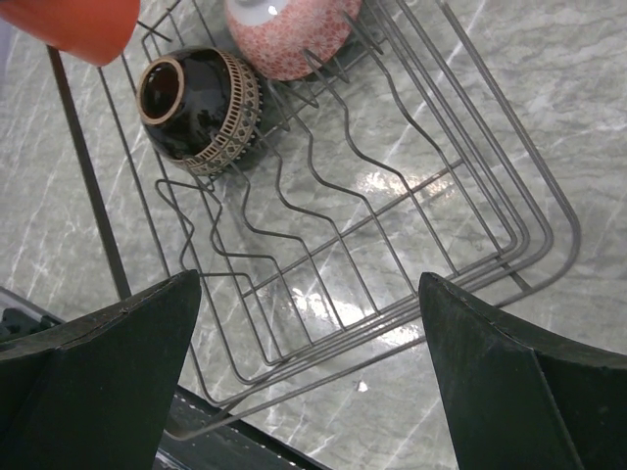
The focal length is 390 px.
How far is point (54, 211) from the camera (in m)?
0.52
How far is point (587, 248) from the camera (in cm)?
23.2
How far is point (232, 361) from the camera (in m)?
0.35
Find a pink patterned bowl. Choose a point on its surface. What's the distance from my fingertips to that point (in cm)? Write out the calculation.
Where the fingertips would meet: at (307, 281), depth ≈ 14.9 cm
Pink patterned bowl: at (270, 29), depth ≈ 27.3 cm
Ahead = object depth - fingertip depth = 27.3 - 14.9 = 12.4 cm
Right of the fingertips ≈ -3.1 cm
Down from the fingertips ≈ -16.3 cm
Total distance = √(ahead² + right² + down²) = √(12.4² + (-3.1)² + (-16.3)²) = 20.7 cm
